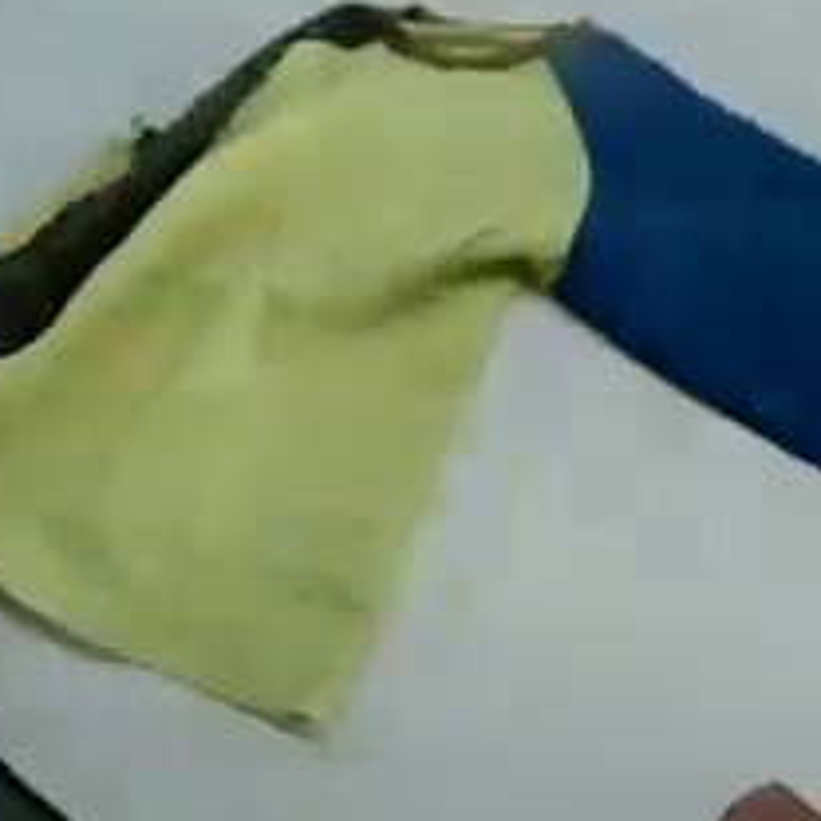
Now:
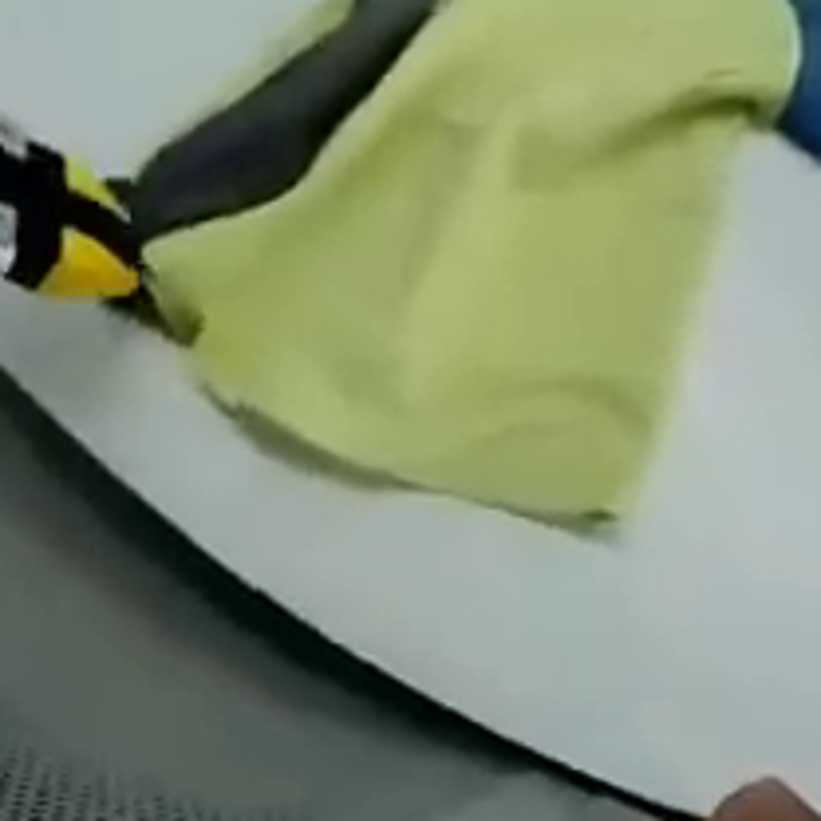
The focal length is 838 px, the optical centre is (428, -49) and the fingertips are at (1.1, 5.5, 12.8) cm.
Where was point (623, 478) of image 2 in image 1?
[337, 675]
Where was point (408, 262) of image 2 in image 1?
[140, 428]
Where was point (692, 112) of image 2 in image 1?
[459, 274]
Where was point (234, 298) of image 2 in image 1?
out of view
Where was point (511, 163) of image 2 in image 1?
[256, 326]
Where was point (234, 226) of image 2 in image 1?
out of view
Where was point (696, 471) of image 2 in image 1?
[423, 668]
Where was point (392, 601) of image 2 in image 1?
[105, 775]
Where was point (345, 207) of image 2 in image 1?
[82, 365]
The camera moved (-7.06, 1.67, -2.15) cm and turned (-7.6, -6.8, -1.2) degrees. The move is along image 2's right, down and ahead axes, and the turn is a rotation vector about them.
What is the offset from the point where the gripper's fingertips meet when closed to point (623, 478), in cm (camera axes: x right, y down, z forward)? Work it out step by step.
Same point in image 1: (337, 675)
Lens distortion: too large to triangulate
Depth by eye ≈ 22.4 cm
Right of the camera ≈ 6.2 cm
Down from the camera ≈ 16.9 cm
Offset = (right, down, depth) - fingertips = (6.2, 16.9, 22.4) - (1.1, 5.5, 12.8) = (5.1, 11.4, 9.6) cm
Would closing now pinch that exact spot? no
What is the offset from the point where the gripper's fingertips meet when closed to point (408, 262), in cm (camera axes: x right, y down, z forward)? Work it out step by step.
Same point in image 1: (140, 428)
Lens distortion: too large to triangulate
Depth by eye ≈ 33.0 cm
Right of the camera ≈ -0.8 cm
Down from the camera ≈ 12.9 cm
Offset = (right, down, depth) - fingertips = (-0.8, 12.9, 33.0) - (1.1, 5.5, 12.8) = (-1.9, 7.4, 20.2) cm
Would closing now pinch that exact spot? no
